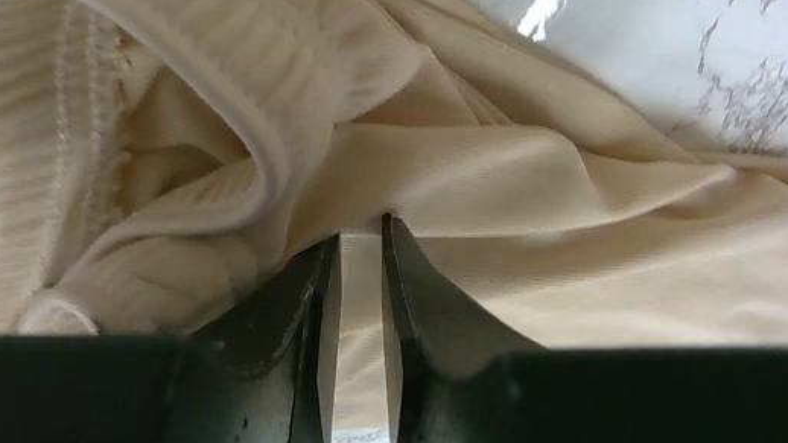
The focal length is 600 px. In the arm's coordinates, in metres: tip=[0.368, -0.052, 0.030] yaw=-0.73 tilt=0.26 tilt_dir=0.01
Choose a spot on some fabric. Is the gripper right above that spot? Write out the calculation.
Fabric: at (209, 76)
Where the gripper would land: (357, 231)
Gap right in the picture ≈ -0.026 m
Gap up in the picture ≈ 0.060 m
Picture right, in the arm's axes = (cos(yaw), sin(yaw)) = (cos(-0.73), sin(-0.73)) = (0.745, -0.667)
Picture up, in the arm's axes = (-sin(yaw), cos(yaw)) = (0.667, 0.745)
Move = gap right × picture right + gap up × picture up = -0.026 × (0.745, -0.667) + 0.060 × (0.667, 0.745) = (0.021, 0.062) m
Target = tip + move = (0.368, -0.052) + (0.021, 0.062) = (0.389, 0.010) m
Distance to move = √(0.021² + 0.062²) = 0.065 m
Lined up (within 0.02 m)? 0.065 ≥ 0.02, so no
